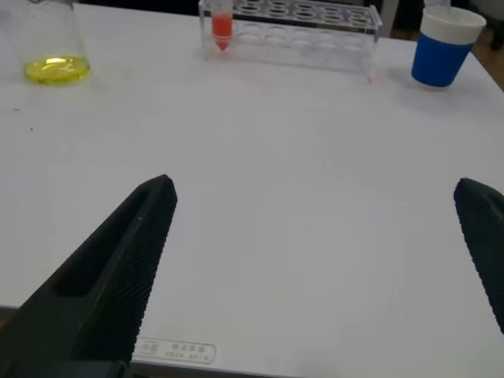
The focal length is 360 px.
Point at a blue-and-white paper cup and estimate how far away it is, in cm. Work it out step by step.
Pixel: (451, 28)
Endpoints: (418, 41), (469, 51)
Span in pixels = √((469 − 418)² + (51 − 41)²) = 52 px
Real span ≈ 6.4 cm
Distance from the camera = focal length × real span / span in pixels = 360 × 6.4 / 52 = 44.3 cm
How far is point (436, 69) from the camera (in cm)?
47.7
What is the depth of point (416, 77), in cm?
50.6
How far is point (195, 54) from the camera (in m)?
0.52
